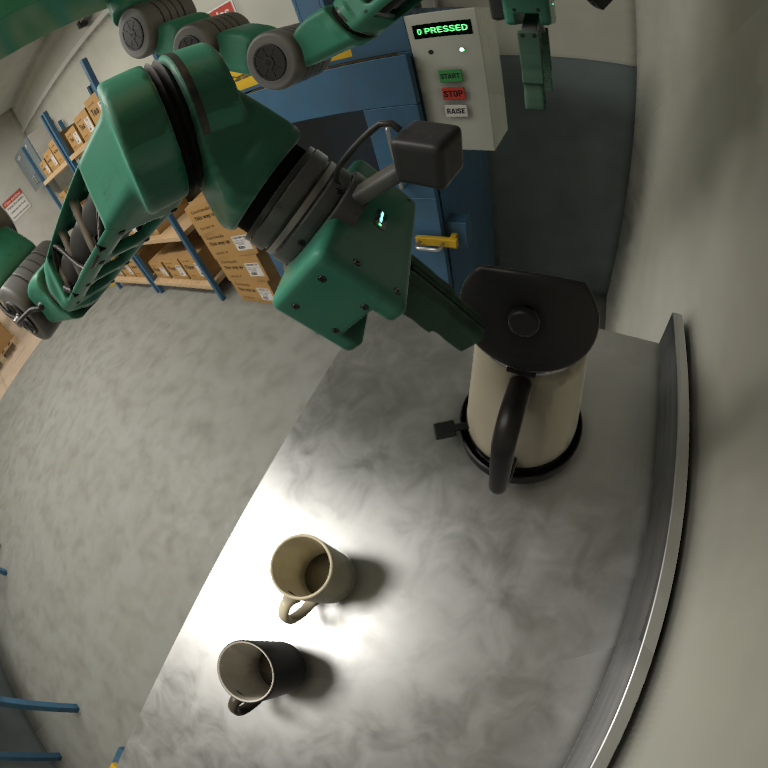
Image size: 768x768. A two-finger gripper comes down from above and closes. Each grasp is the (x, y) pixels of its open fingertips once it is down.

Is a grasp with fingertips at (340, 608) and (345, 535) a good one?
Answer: No

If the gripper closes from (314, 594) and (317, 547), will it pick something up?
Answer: No

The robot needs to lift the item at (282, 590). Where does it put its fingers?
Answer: [[319, 606], [340, 547]]

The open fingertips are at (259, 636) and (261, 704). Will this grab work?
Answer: Yes

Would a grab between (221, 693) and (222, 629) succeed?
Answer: No

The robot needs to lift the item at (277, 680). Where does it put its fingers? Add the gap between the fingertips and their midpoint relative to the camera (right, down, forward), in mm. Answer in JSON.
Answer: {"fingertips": [[251, 636], [267, 704]], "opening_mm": 90, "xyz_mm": [-149, 341, 342]}

